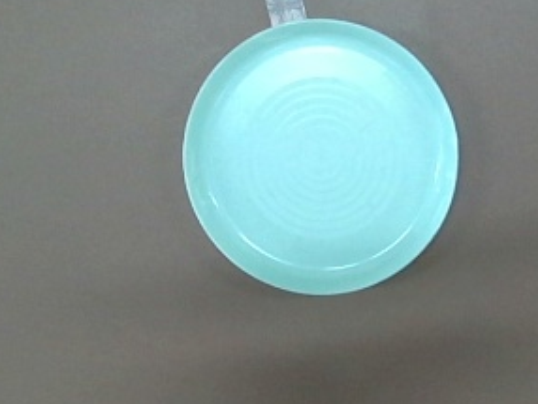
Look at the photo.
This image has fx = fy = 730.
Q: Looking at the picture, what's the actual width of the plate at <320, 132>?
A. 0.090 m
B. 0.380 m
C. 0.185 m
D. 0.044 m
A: C. 0.185 m
